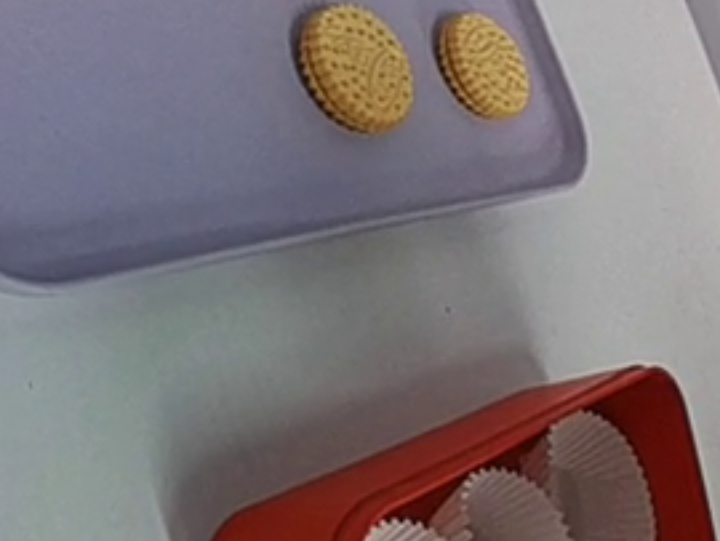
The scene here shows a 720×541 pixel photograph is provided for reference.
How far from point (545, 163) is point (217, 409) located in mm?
211

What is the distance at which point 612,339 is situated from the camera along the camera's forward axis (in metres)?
0.409

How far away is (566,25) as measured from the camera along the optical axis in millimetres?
464

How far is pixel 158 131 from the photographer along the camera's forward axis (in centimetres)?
26.2

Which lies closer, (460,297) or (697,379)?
(460,297)

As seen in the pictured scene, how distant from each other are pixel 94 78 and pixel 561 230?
0.744 ft

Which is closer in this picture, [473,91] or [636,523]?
[636,523]

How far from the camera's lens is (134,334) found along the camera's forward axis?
0.793 ft

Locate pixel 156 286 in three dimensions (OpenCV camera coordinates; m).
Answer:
(-0.057, 0.004, 0.251)

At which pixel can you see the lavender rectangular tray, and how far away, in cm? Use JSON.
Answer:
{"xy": [60, 25], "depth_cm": 24.8}

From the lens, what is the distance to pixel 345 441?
0.930ft

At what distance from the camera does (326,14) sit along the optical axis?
31.2cm

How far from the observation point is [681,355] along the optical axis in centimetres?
45.7

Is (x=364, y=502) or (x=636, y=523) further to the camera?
(x=636, y=523)

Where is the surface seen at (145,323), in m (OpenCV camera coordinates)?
(-0.059, 0.015, 0.245)

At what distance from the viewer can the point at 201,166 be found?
0.270 meters

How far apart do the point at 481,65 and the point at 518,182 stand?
5.2 centimetres

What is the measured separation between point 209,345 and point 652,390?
16.7 centimetres
